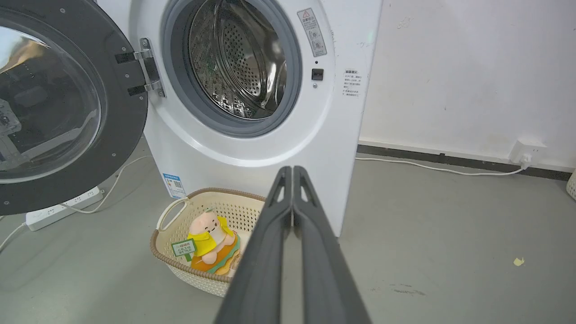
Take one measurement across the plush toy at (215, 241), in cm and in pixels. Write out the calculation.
Real size: about 13.9 cm
Endpoints: (188, 235), (238, 247)
Size in pixels = sqrt((238 - 188)^2 + (247 - 235)^2) = 51 px
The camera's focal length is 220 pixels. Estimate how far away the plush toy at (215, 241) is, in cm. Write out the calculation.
Distance = focal length * real size / size in pixels = 220 * 13.9 / 51 = 60.0 cm
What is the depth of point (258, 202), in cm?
61.9
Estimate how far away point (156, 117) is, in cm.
60.4
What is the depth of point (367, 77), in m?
0.390
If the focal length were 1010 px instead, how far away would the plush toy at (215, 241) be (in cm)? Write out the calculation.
Distance = focal length * real size / size in pixels = 1010 * 13.9 / 51 = 275.3 cm
